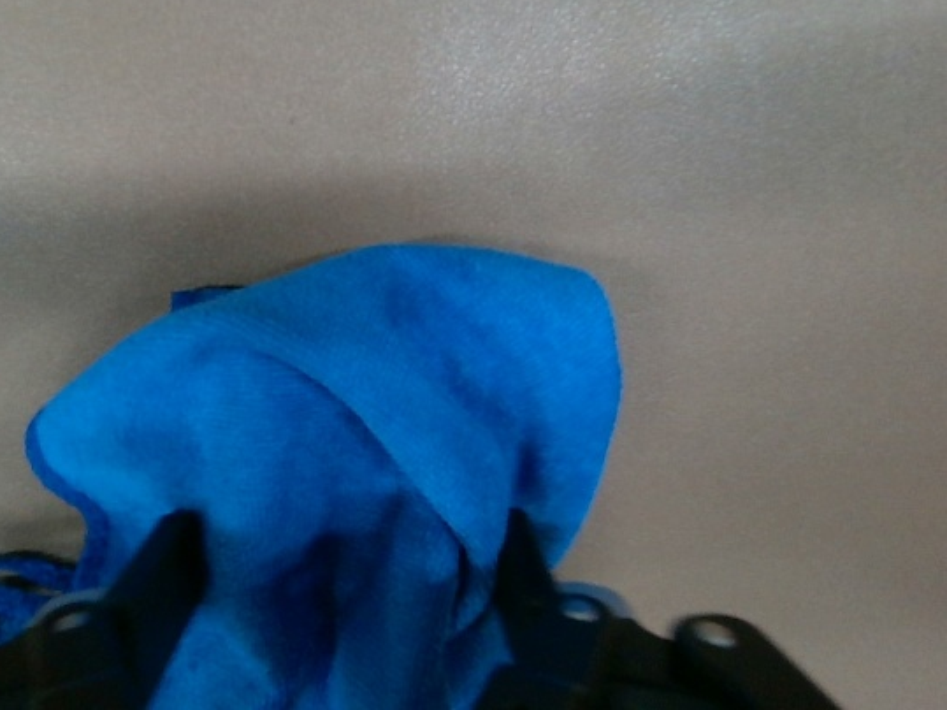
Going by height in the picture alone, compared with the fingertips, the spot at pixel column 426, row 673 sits lower.
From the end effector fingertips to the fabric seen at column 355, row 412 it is 54 millimetres.
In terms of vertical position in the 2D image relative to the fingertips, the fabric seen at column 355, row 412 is further up.
